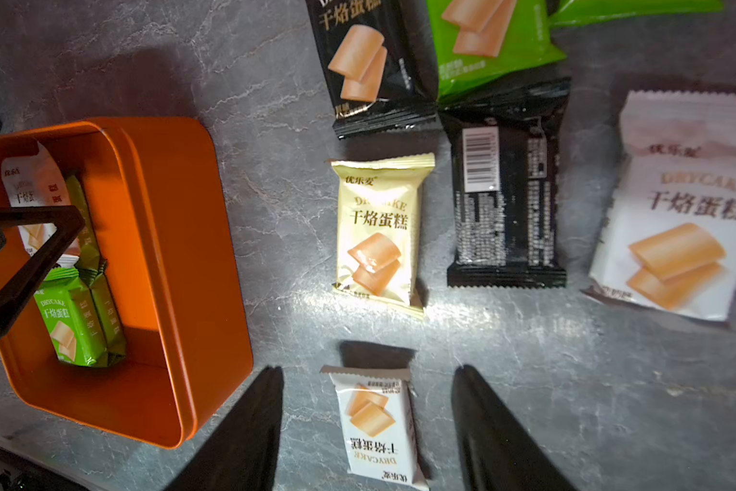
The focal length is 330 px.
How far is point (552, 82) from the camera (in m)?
0.130
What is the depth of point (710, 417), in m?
0.149
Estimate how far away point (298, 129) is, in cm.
19.0
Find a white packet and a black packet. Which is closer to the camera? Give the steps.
White packet: at (708, 147), depth ≈ 12.0 cm
Black packet: at (502, 129), depth ≈ 14.1 cm
Comparison: 12.0 < 14.1
Closer: white packet
